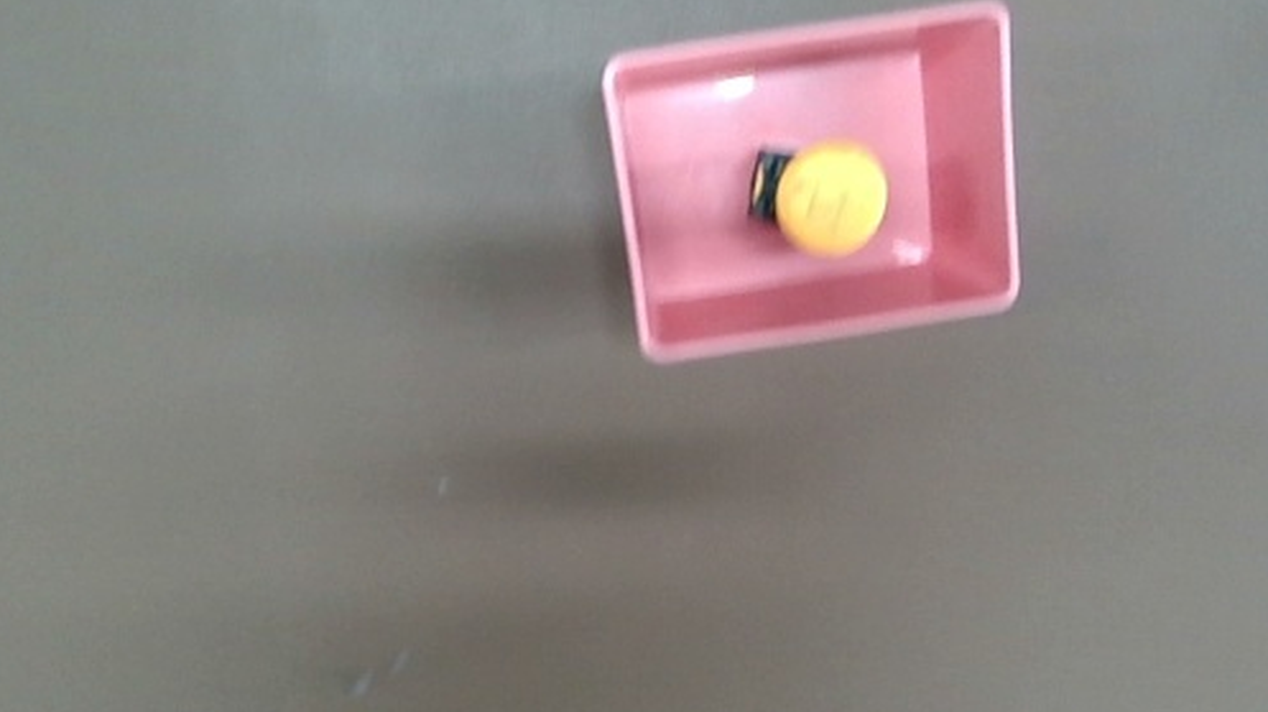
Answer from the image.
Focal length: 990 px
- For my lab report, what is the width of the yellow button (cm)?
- The yellow button: about 3.9 centimeters.
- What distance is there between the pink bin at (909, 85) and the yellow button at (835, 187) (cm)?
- Close to 10.0 centimeters.
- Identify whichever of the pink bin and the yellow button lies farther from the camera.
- The pink bin is deeper.
